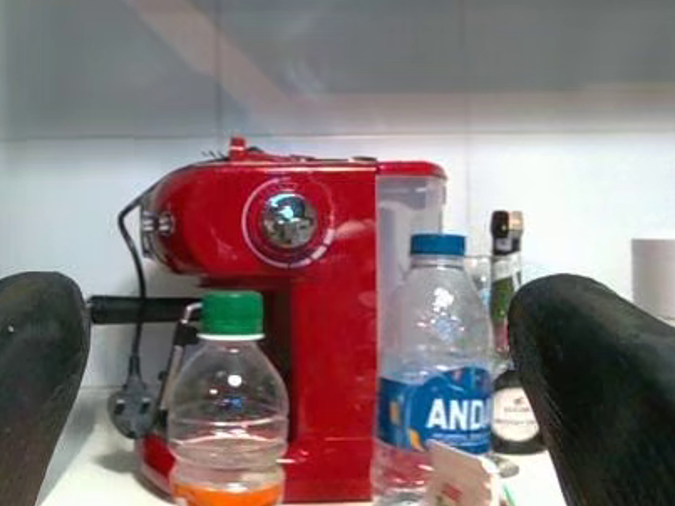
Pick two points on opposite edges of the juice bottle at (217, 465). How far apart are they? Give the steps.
Physical size ≈ 4.9 cm
Opposite edges: (175, 465), (280, 465)
Size in pixels = 280 - 175 = 105 px
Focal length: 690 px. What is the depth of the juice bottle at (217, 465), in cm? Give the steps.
Distance from the camera = focal length × physical size / size in pixels = 690 × 4.9 / 105 = 32.2 cm
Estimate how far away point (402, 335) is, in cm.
35.8
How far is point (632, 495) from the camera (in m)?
0.070
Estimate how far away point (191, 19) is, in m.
0.789
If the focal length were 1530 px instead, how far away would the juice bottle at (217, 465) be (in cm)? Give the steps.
Distance from the camera = focal length × physical size / size in pixels = 1530 × 4.9 / 105 = 71.4 cm
